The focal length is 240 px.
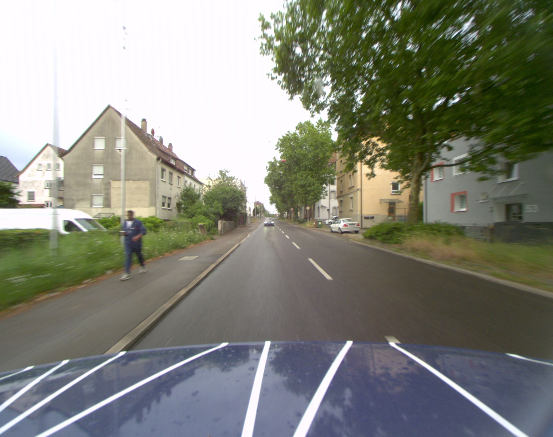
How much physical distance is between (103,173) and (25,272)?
21.4 meters

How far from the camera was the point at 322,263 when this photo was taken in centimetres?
879

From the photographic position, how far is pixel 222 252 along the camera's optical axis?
11.4 metres

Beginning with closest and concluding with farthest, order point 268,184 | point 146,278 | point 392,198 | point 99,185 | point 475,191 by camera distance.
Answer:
point 146,278 → point 475,191 → point 99,185 → point 392,198 → point 268,184

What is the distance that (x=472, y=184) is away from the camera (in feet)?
58.3

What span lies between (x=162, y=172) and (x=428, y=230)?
2422cm

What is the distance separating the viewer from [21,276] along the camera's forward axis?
4.99 metres

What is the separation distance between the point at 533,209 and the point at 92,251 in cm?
2096

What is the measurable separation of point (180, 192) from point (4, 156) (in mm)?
37876

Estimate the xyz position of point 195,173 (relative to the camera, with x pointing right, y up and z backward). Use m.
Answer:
(-12.76, 7.07, -37.52)

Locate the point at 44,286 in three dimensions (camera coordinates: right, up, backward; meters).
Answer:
(-4.59, -1.35, -4.61)

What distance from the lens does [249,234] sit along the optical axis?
23.4 metres

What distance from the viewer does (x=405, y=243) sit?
397 inches

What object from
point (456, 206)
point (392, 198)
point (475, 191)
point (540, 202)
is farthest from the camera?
point (392, 198)

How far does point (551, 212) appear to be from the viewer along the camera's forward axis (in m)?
13.0

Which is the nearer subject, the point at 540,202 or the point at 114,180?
the point at 540,202

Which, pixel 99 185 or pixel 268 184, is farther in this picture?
pixel 268 184

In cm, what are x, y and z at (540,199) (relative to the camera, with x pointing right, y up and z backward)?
(1413, 102, -1346)

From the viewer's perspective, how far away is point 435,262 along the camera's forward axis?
769 cm

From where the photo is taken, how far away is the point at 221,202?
81.3 feet

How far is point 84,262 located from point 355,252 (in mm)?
9898

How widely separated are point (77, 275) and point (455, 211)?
23289 millimetres

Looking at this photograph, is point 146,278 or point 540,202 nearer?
point 146,278
